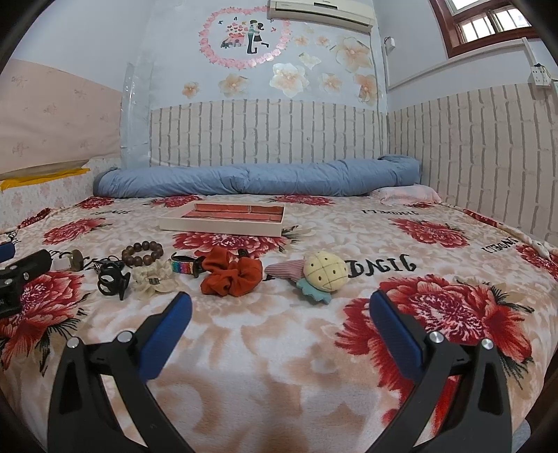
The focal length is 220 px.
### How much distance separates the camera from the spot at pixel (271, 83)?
About 1.278 m

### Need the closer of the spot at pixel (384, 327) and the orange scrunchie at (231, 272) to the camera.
The spot at pixel (384, 327)

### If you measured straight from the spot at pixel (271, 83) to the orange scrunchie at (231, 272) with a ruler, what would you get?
About 1.493 m

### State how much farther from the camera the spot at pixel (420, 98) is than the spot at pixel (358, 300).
About 0.716 m

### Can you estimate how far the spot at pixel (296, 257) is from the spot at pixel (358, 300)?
About 0.174 m

